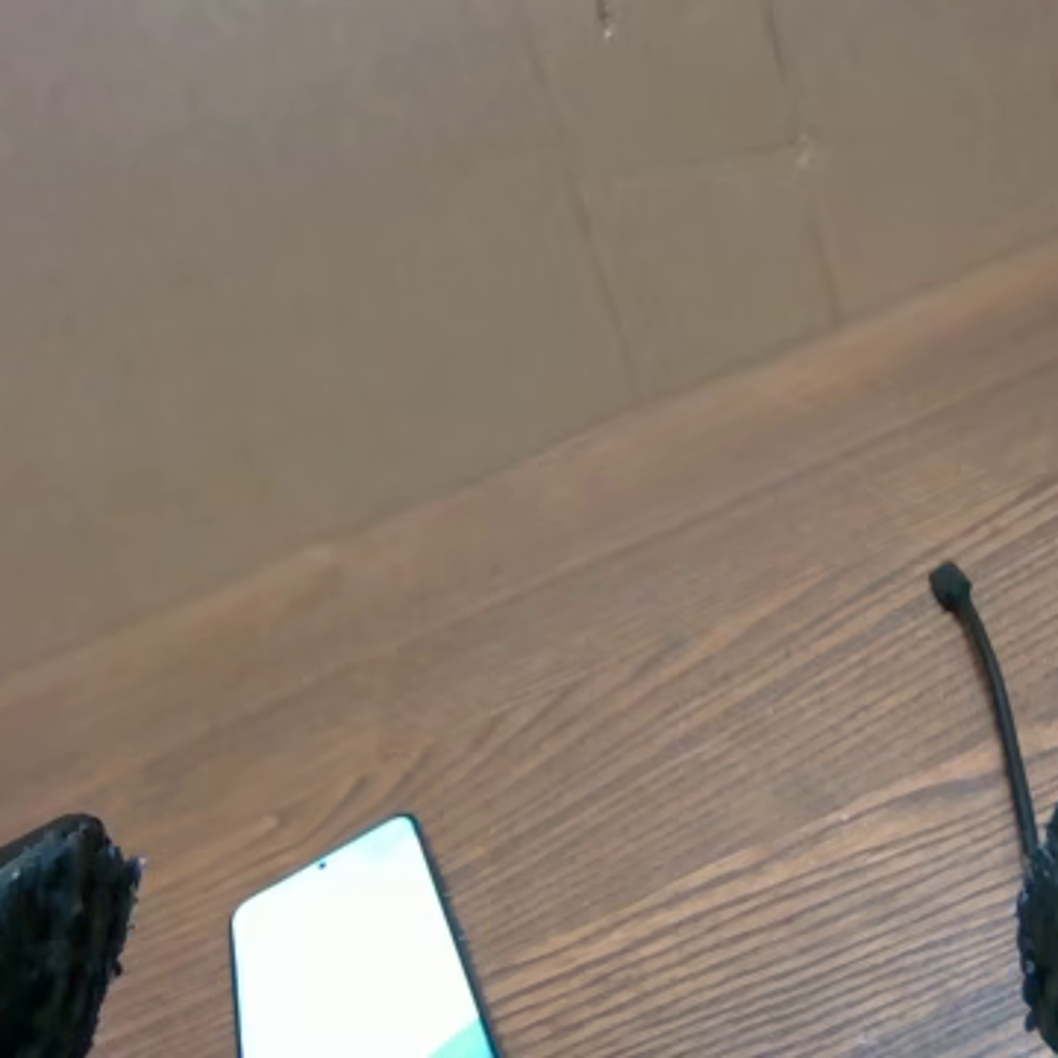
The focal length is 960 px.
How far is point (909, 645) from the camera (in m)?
0.36
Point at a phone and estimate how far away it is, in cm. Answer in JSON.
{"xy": [354, 983], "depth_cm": 29.9}
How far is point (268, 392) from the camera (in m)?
0.58
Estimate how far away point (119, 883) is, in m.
0.10
